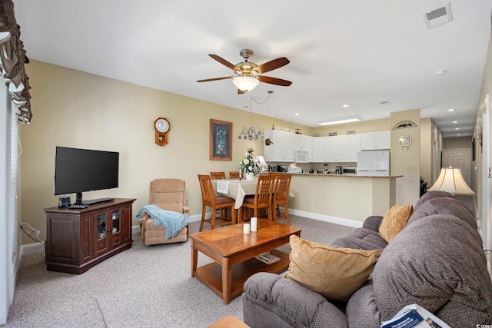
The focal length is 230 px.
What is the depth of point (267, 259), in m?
2.609
